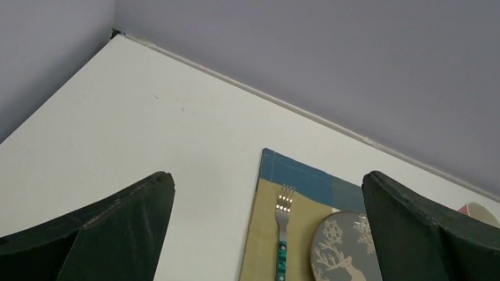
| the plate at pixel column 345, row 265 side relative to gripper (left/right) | right |
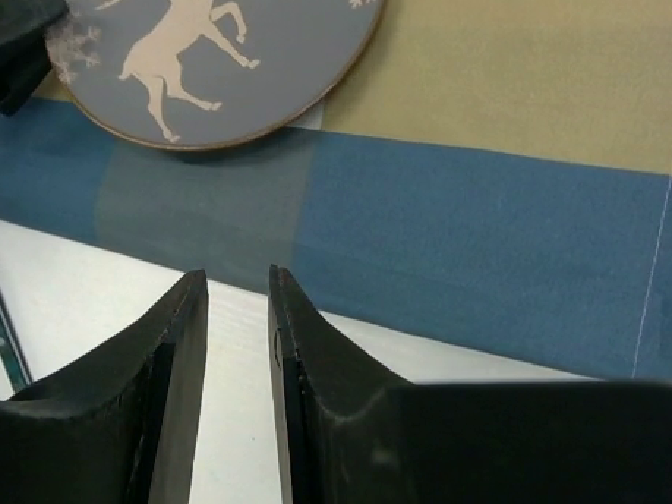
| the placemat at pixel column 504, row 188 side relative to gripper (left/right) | right |
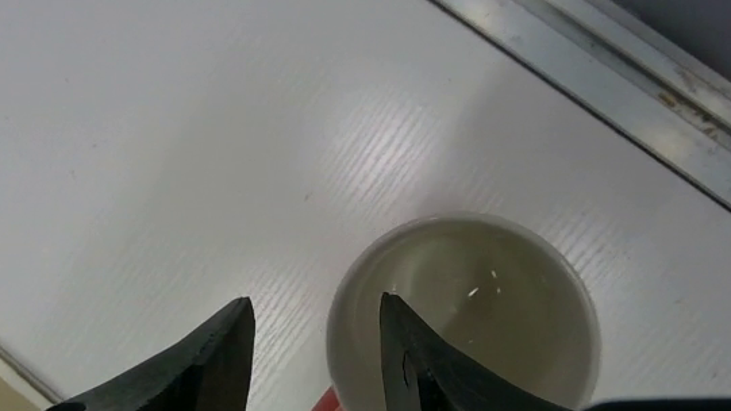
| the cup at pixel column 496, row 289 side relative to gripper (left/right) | right |
